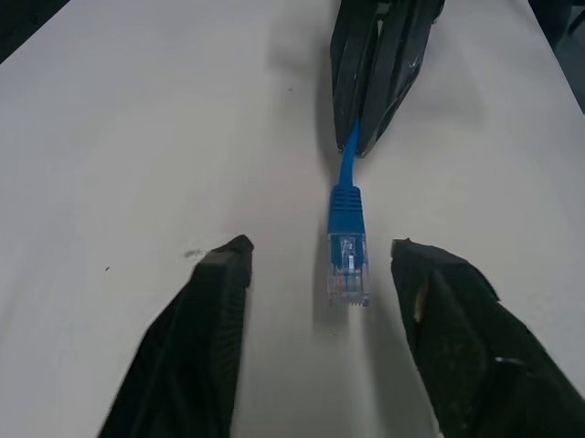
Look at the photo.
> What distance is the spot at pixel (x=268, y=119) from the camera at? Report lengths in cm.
16 cm.
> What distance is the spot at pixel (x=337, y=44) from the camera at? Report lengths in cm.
14 cm.
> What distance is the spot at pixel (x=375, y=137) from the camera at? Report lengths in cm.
13 cm.
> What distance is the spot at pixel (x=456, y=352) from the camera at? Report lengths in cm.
7 cm.
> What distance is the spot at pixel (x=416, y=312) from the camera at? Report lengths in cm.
8 cm.
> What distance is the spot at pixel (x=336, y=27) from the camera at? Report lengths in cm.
14 cm.
